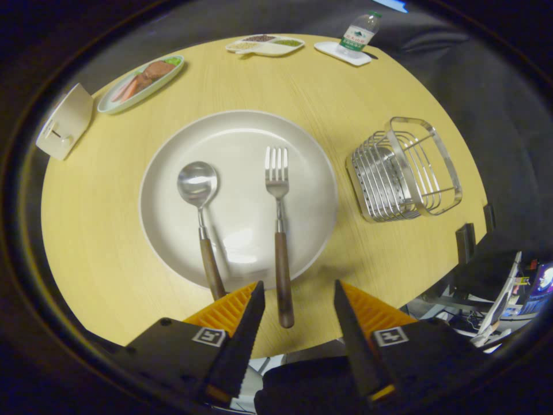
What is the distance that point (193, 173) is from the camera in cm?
19.1

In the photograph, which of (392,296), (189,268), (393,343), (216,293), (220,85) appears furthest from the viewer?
(220,85)

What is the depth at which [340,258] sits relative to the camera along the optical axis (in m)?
0.197

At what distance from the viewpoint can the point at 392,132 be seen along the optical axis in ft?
0.401

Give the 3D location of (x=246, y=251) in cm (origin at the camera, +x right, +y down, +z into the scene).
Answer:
(-3.2, 5.0, 18.7)

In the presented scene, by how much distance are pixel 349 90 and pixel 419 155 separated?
0.183 m

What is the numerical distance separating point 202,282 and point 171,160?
152mm

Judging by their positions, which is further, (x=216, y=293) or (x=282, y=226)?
(x=282, y=226)

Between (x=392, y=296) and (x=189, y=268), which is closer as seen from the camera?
(x=189, y=268)

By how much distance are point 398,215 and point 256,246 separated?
147mm

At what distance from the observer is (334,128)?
0.766 feet

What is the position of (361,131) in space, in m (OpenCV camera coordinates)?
(0.120, -0.132, 0.238)

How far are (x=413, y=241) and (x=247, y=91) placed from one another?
34.9 centimetres

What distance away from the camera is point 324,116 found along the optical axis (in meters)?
0.236

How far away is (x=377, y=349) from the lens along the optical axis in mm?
46

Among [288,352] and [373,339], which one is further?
[288,352]

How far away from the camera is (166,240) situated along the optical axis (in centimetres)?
17.0

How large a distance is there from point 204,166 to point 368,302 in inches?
8.20

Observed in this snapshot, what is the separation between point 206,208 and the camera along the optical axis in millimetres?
193

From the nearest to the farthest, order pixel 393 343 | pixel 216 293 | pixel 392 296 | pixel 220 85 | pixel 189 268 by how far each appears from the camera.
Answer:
1. pixel 393 343
2. pixel 216 293
3. pixel 189 268
4. pixel 392 296
5. pixel 220 85

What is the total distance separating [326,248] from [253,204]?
0.319 feet

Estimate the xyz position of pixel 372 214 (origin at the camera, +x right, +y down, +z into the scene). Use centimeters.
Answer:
(10.3, 0.8, 18.4)

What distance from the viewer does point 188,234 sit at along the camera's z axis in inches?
7.21
